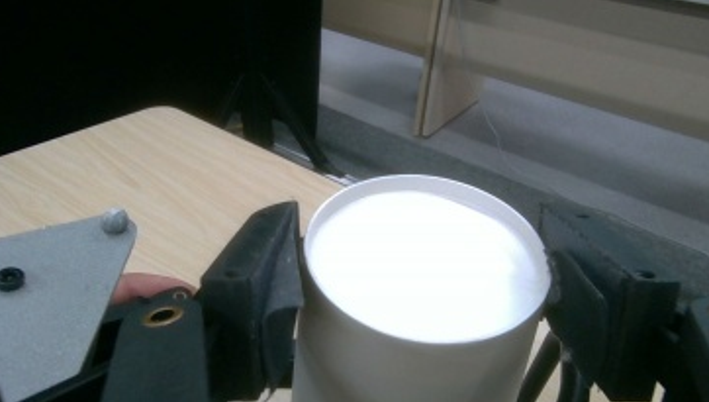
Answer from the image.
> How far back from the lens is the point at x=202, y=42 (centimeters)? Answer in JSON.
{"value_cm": 120.6}
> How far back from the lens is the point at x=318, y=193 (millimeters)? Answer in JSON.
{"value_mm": 367}
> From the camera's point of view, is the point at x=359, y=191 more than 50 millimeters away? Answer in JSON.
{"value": true}
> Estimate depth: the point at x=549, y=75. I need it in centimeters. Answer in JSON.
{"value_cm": 138.8}
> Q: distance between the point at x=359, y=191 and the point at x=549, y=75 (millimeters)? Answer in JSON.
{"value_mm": 1498}
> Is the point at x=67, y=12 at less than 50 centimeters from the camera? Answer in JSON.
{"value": false}
